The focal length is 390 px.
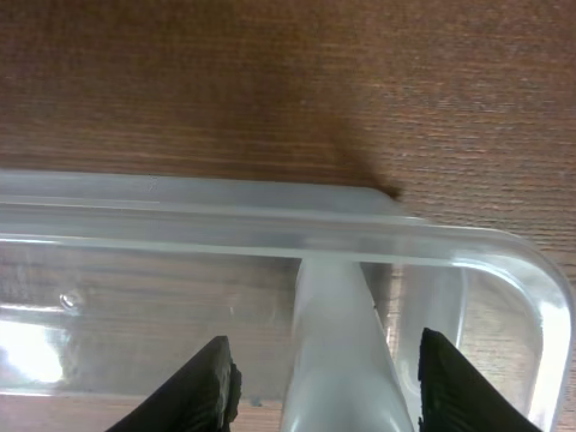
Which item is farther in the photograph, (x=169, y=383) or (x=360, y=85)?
(x=360, y=85)

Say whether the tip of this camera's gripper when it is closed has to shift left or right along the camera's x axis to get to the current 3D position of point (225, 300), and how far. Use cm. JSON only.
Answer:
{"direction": "left", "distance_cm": 3.4}

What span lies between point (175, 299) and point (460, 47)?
16.5cm

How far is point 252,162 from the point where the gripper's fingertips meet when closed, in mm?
95

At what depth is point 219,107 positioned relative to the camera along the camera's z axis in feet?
0.533

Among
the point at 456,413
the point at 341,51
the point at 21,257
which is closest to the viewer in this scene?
the point at 456,413

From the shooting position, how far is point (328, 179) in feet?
0.548

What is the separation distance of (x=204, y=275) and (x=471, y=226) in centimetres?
12.2

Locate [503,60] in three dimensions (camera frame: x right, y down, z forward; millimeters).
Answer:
(87, -62, 150)

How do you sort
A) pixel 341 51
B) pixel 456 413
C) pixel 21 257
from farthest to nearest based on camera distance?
1. pixel 21 257
2. pixel 341 51
3. pixel 456 413

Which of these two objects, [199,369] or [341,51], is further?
[341,51]

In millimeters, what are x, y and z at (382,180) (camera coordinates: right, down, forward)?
(41, -15, 165)

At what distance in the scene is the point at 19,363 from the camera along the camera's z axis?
0.654 feet

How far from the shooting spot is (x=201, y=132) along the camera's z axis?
0.543 feet

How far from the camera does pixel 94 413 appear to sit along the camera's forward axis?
20.5 centimetres

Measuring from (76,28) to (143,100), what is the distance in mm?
37

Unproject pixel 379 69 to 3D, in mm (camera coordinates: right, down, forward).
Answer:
(37, -59, 154)

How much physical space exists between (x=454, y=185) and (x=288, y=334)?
103 millimetres

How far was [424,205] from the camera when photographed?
16.7 centimetres

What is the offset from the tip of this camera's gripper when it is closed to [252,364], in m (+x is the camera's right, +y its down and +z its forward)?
(-0.022, 0.038, 0.098)

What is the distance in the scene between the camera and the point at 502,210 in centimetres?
16.5

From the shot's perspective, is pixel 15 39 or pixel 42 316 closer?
pixel 15 39

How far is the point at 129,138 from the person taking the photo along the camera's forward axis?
168 mm

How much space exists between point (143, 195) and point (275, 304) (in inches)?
3.00

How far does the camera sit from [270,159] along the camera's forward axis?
166mm

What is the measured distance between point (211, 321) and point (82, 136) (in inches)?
3.93

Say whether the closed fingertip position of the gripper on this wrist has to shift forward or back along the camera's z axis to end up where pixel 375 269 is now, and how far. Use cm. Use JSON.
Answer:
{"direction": "forward", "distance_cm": 7.9}
